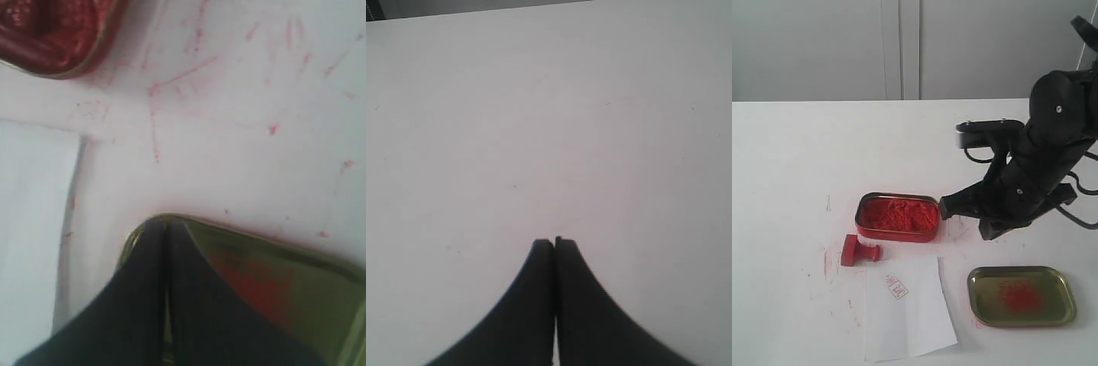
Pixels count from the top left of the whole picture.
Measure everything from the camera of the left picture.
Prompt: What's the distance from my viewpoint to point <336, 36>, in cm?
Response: 17.4 cm

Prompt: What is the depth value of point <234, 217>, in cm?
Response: 19.2 cm

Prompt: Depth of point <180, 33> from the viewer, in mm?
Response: 179 mm

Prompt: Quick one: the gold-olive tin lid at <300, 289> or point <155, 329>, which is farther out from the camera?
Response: the gold-olive tin lid at <300, 289>

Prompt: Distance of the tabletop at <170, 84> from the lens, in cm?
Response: 18.4 cm

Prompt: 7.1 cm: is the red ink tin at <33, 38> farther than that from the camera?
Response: yep

